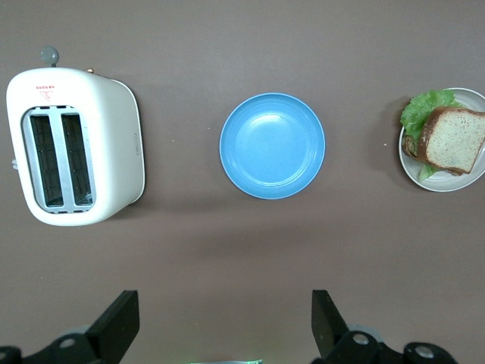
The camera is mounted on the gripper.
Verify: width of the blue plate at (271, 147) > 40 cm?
No.

